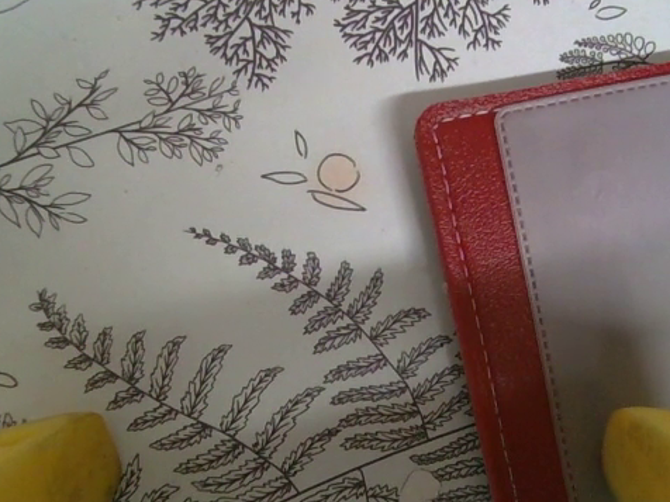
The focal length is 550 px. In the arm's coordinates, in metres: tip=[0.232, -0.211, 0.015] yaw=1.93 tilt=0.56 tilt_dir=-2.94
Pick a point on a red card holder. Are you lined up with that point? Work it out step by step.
Red card holder: at (494, 310)
Where the gripper would land: (372, 425)
Error right in the picture ~ 0.021 m
Error up in the picture ~ 0.020 m
Picture right, in the arm's axes = (cos(yaw), sin(yaw)) = (cos(1.93), sin(1.93)) = (-0.352, 0.936)
Picture up, in the arm's axes = (-sin(yaw), cos(yaw)) = (-0.936, -0.352)
Move = error right * picture right + error up * picture up = 0.021 * (-0.352, 0.936) + 0.020 * (-0.936, -0.352) = (-0.026, 0.013) m
Goal = tip + move = (0.232, -0.211) + (-0.026, 0.013) = (0.206, -0.198) m
Length of the move = sqrt((-0.026)**2 + 0.013**2) = 0.029 m
Lined up (within 0.02 m)? 0.029 >= 0.02, so no
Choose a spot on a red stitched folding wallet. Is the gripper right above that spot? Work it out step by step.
Red stitched folding wallet: at (620, 214)
Where the gripper would land: (372, 425)
Error right in the picture ~ 0.045 m
Error up in the picture ~ 0.037 m
Picture right, in the arm's axes = (cos(yaw), sin(yaw)) = (cos(1.93), sin(1.93)) = (-0.352, 0.936)
Picture up, in the arm's axes = (-sin(yaw), cos(yaw)) = (-0.936, -0.352)
Move = error right * picture right + error up * picture up = 0.045 * (-0.352, 0.936) + 0.037 * (-0.936, -0.352) = (-0.050, 0.029) m
Goal = tip + move = (0.232, -0.211) + (-0.050, 0.029) = (0.182, -0.182) m
Length of the move = sqrt((-0.050)**2 + 0.029**2) = 0.058 m
Lined up (within 0.02 m)? 0.058 >= 0.02, so no
